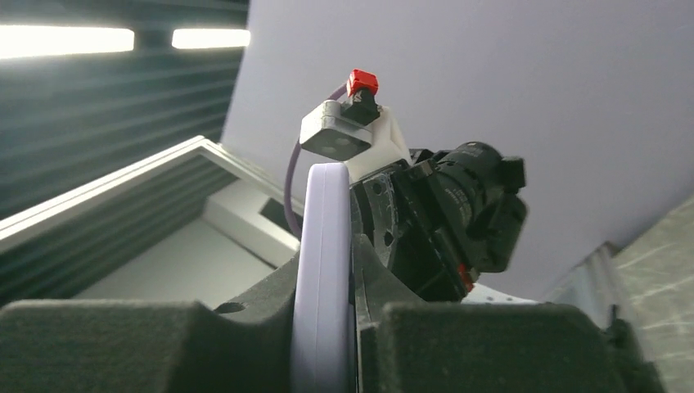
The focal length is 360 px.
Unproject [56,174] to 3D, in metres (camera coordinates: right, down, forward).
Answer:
(-1.876, -0.127, 2.214)

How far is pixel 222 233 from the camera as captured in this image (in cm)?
363.8

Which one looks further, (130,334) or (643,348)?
(643,348)

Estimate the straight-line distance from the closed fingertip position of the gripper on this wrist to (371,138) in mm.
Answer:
113

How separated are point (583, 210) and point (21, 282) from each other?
10.512ft

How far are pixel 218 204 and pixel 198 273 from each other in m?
0.75

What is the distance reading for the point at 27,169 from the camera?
205.4cm

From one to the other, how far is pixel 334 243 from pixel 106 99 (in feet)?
9.02

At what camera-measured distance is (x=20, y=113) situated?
188.5cm

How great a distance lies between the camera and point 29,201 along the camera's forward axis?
215.9cm

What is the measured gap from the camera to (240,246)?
3.58 meters

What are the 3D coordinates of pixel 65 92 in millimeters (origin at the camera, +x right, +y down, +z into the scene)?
(-1656, -587, 2021)

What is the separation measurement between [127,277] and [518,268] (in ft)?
10.38

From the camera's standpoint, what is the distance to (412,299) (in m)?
0.08

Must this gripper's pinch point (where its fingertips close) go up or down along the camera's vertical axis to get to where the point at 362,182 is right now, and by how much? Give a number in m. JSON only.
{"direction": "up", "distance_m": 0.027}

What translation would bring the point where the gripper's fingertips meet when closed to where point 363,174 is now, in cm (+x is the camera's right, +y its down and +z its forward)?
(1.3, -3.3, 11.1)

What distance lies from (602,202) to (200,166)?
335.8cm

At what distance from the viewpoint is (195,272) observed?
10.454 feet

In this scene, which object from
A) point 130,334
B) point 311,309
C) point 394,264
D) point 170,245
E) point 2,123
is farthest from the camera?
point 170,245

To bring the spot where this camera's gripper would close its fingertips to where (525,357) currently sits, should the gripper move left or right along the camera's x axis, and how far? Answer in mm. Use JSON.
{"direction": "right", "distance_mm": 21}

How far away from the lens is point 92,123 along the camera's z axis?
225.6 cm

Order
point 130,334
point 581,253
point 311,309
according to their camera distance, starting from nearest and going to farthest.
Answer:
point 130,334, point 311,309, point 581,253

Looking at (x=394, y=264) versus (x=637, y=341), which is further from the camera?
(x=637, y=341)

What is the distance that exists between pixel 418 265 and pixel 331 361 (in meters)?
0.17

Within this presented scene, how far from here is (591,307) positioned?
2.070 feet

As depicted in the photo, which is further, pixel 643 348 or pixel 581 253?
pixel 581 253

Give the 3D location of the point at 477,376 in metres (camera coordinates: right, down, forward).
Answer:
(0.010, 0.015, 0.030)
